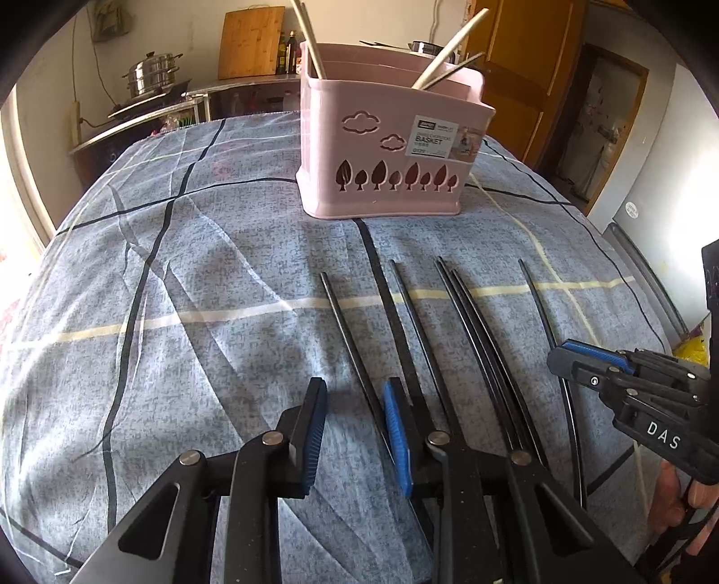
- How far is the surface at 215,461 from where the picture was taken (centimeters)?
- 7 centimeters
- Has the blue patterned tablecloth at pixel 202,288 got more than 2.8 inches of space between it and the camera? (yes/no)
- yes
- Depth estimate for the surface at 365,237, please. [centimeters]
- 19 centimeters
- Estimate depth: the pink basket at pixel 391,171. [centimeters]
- 19 centimeters
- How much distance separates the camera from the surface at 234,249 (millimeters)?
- 173 millimeters
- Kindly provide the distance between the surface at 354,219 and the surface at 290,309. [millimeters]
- 97 millimeters
